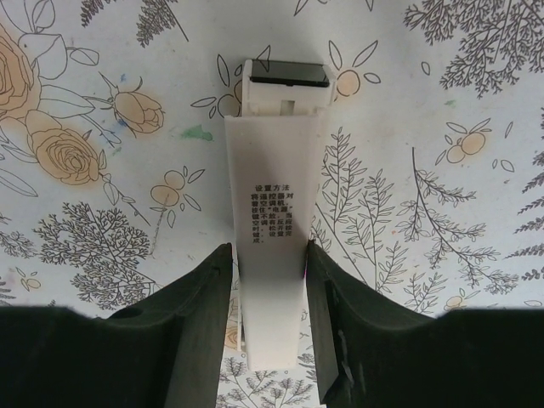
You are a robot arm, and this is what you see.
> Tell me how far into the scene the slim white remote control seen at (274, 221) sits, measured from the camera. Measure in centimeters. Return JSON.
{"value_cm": 12.6}
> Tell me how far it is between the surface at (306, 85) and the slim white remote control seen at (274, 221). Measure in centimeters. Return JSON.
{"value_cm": 5.0}
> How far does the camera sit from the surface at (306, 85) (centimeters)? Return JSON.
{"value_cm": 10.2}
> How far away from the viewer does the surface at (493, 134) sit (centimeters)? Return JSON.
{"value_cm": 13.6}
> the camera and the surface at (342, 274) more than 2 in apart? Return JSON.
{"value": true}
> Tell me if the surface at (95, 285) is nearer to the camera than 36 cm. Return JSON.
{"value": true}
